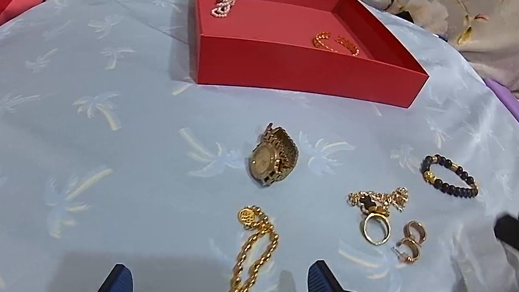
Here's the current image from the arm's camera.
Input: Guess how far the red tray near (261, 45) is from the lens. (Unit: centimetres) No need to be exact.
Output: 21
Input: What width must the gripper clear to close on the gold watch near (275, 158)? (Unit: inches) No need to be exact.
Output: 1
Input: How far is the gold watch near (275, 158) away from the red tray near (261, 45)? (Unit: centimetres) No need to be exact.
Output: 11
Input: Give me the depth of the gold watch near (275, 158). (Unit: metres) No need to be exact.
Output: 0.17
